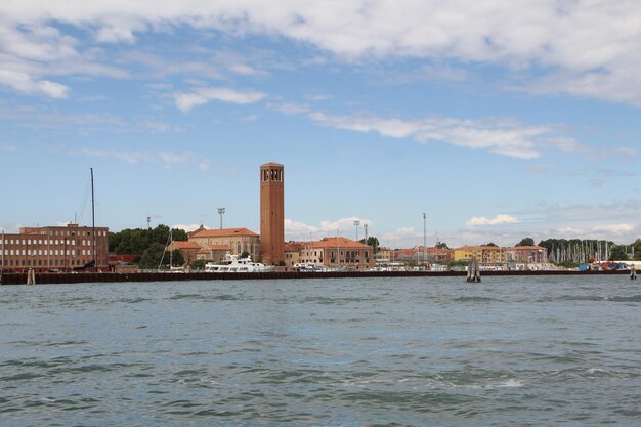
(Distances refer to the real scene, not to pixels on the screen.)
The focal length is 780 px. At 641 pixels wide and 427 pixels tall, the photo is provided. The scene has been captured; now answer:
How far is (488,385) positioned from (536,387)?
1.24m

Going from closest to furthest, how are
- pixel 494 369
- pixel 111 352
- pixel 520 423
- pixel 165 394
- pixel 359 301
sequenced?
pixel 520 423, pixel 165 394, pixel 494 369, pixel 111 352, pixel 359 301

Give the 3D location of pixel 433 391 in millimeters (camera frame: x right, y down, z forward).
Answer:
(2964, 4667, 20453)

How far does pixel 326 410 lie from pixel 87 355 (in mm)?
12405

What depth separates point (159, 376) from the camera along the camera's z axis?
23.0m

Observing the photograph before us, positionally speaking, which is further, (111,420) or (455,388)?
(455,388)

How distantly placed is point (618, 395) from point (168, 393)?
11514 millimetres

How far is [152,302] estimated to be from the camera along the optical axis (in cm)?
6341

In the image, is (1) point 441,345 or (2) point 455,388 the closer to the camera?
(2) point 455,388

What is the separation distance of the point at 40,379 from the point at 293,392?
25.1 feet

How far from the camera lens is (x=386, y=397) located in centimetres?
1975

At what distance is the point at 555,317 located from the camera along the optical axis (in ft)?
146

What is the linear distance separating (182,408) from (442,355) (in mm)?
11411

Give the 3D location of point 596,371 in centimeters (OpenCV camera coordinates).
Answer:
(831, 475, 2352)

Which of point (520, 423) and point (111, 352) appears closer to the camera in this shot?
point (520, 423)

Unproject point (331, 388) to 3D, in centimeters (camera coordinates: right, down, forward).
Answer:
(29, 470, 2097)

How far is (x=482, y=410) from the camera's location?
59.7 feet

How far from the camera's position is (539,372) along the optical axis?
23.4 meters

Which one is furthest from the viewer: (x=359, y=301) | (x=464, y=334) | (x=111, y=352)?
(x=359, y=301)

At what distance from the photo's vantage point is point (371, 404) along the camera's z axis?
1889cm

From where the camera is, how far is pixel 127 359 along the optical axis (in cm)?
2650

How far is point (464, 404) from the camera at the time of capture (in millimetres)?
18797

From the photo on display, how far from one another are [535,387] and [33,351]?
18.1m
